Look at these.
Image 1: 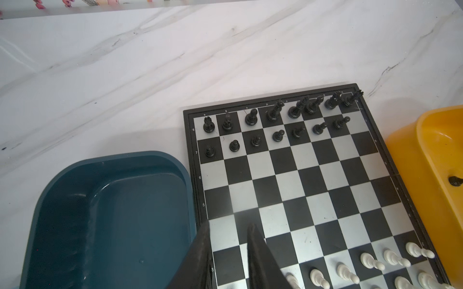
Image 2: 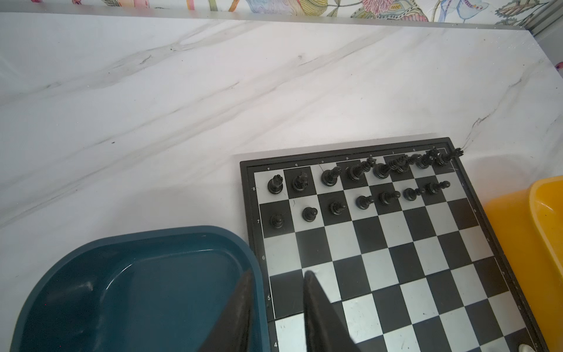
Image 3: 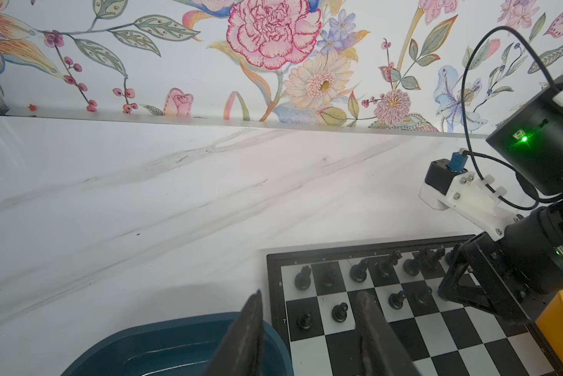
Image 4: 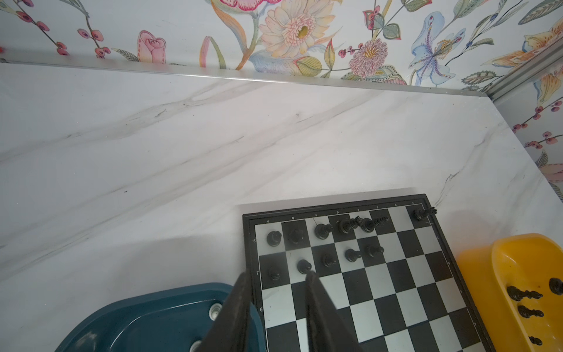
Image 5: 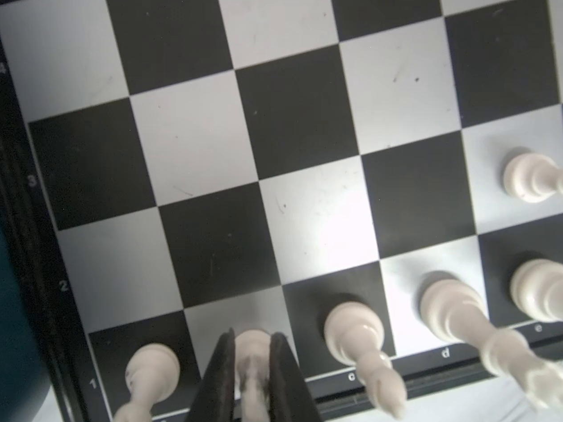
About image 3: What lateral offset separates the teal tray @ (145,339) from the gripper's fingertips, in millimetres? Left: 129 millimetres.
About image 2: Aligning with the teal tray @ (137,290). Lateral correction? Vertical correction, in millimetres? Left: 140 millimetres, down: 99 millimetres.
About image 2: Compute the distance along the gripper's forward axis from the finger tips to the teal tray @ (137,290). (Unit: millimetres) 67 millimetres.
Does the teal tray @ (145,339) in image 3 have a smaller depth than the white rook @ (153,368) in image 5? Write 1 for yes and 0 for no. 0
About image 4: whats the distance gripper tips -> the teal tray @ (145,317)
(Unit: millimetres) 211 millimetres.
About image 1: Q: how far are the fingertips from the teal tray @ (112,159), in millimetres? 169 millimetres.
